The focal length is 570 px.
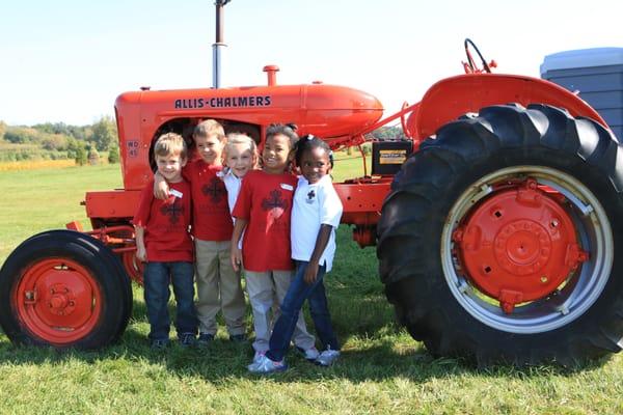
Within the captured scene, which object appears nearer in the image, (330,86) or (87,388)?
(87,388)

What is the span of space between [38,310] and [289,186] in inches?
64.3

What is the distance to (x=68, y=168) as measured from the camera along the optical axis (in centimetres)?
3428

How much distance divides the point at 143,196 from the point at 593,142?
2.38 metres

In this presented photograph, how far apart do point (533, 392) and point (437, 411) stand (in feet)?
1.61

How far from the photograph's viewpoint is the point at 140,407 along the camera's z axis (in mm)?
2584

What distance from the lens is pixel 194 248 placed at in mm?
3432

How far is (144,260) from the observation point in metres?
3.33

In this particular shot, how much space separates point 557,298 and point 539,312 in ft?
0.44

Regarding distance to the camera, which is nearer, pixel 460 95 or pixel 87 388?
pixel 87 388

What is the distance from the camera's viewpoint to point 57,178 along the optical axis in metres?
25.5

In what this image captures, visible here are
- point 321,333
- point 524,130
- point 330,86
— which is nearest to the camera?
point 524,130

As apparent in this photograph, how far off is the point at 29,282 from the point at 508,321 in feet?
8.65

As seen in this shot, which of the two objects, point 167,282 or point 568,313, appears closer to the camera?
point 568,313

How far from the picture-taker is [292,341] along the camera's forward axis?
11.0ft

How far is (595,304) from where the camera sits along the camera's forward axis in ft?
9.25

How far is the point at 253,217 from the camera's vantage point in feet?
10.1

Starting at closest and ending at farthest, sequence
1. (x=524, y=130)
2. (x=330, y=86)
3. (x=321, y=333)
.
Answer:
1. (x=524, y=130)
2. (x=321, y=333)
3. (x=330, y=86)

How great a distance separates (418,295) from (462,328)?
0.28 metres

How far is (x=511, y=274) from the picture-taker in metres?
2.93

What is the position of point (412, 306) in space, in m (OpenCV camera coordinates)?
(0.50, 0.49, 2.81)

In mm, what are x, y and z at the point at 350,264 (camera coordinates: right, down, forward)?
(395, 574, 5816)

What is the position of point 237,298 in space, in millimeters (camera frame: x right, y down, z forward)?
(-456, 558, 3521)
